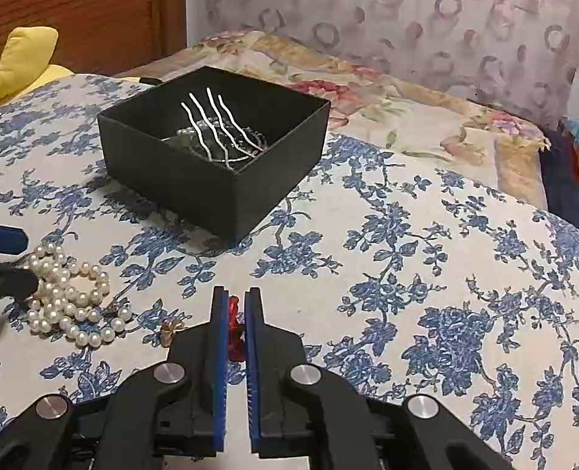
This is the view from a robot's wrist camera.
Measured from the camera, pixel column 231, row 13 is 77.8 inches away.
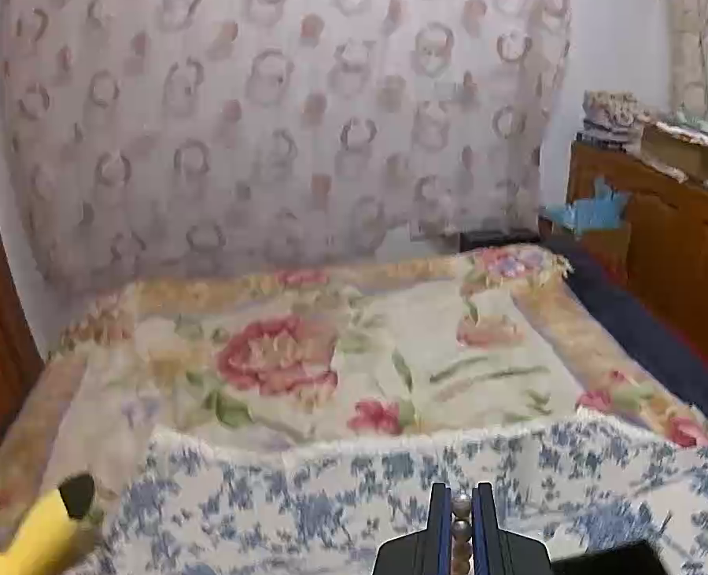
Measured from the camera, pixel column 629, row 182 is 65.1 inches away.
